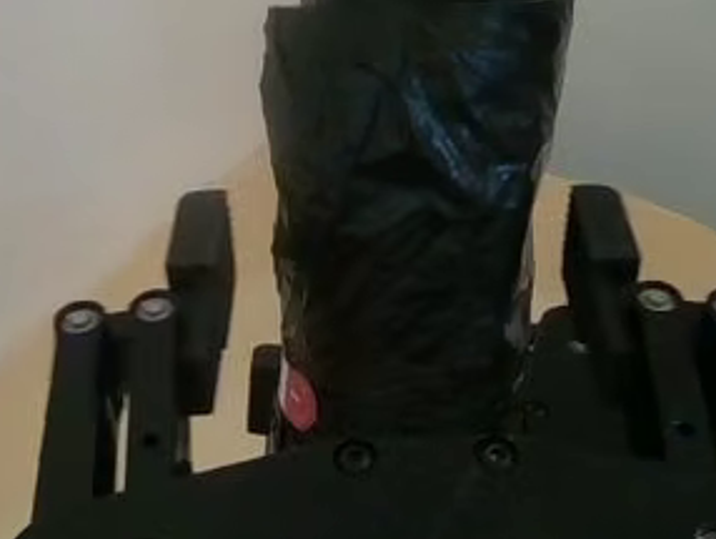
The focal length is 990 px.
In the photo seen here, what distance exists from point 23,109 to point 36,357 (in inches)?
4.55

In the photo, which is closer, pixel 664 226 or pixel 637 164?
pixel 664 226

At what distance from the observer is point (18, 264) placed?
40.3 centimetres

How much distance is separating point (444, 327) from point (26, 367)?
31.4 cm

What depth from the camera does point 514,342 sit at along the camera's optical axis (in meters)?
0.158

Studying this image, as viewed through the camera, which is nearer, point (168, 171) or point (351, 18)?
point (351, 18)

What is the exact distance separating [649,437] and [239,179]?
43.1cm

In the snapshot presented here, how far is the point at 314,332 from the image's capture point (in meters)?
0.158

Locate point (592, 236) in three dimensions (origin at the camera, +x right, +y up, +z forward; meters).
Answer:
(0.039, 0.006, 0.163)

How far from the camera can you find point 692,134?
0.783 meters

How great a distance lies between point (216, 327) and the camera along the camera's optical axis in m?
0.160

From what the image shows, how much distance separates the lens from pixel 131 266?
479 mm

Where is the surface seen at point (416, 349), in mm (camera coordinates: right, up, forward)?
(9, -12, 153)

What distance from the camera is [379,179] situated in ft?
0.471

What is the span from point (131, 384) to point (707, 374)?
8.6 centimetres

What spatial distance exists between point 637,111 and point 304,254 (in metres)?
0.693

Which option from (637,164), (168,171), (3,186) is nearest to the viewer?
(3,186)

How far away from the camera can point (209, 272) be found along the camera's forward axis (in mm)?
163

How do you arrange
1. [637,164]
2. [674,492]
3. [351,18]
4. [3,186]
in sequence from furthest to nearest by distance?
[637,164], [3,186], [351,18], [674,492]

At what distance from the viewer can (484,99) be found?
0.140 m

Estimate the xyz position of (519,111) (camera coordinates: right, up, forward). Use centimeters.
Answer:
(2.4, 2.3, 14.3)

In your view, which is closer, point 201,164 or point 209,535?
point 209,535
